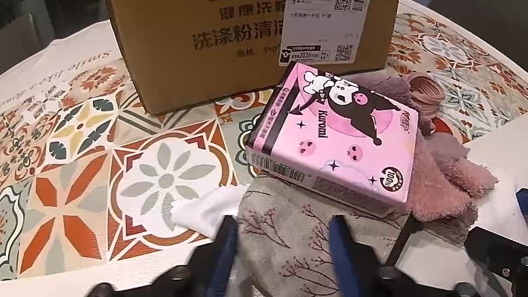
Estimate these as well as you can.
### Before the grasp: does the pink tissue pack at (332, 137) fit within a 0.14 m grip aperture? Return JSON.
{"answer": true}

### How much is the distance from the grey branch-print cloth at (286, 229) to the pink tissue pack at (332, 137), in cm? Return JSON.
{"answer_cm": 4.4}

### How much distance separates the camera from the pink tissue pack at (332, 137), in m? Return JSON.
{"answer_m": 0.107}

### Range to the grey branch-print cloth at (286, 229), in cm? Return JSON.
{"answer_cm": 11.3}

